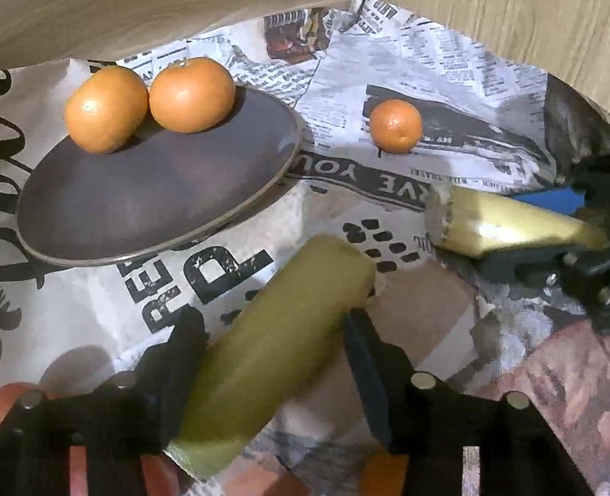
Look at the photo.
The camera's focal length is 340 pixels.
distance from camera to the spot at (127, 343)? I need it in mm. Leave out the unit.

138

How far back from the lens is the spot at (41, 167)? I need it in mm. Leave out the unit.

185

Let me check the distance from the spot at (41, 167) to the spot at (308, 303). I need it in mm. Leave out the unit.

220

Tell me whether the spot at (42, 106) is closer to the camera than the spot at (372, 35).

Yes

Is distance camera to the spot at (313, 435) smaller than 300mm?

Yes

